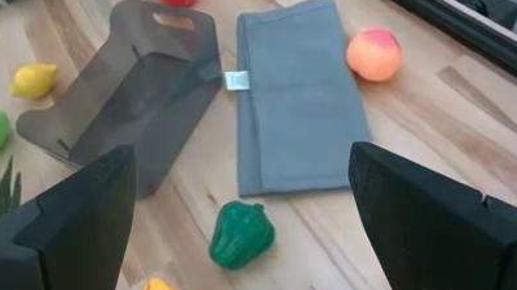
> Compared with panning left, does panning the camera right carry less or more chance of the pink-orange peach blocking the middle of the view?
more
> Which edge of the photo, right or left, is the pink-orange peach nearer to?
right
